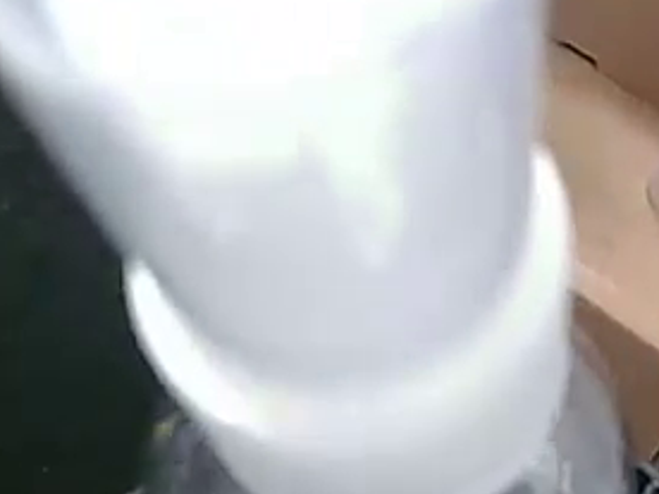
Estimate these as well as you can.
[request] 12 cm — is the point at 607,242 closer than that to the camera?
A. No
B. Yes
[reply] A
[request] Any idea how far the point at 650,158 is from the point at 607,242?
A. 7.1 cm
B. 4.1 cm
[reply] B
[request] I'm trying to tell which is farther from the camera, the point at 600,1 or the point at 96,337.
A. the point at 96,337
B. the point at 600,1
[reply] B
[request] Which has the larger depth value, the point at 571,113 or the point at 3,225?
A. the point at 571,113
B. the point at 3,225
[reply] A
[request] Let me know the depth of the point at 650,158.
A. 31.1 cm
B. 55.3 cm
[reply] A
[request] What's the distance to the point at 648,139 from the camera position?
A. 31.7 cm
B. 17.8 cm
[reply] A
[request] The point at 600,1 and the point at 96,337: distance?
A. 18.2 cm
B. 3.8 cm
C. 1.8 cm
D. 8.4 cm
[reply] A
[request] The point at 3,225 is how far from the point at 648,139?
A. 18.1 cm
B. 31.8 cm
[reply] A
